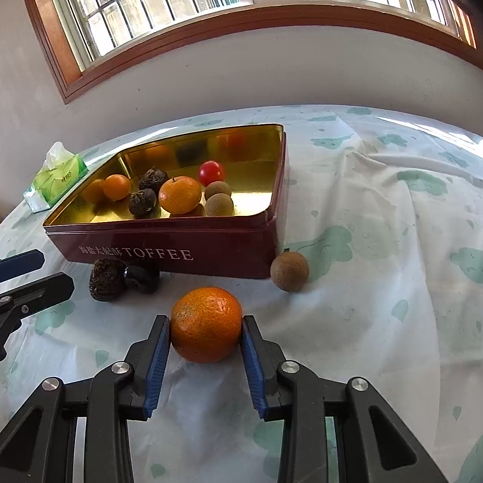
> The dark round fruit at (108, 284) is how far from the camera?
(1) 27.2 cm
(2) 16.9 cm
2
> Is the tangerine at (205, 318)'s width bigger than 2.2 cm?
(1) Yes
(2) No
1
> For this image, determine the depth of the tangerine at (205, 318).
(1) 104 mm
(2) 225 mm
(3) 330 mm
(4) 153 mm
1
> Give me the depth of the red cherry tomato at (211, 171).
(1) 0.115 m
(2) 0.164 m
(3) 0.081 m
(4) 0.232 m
4
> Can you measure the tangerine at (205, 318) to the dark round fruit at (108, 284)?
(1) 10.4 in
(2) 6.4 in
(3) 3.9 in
3
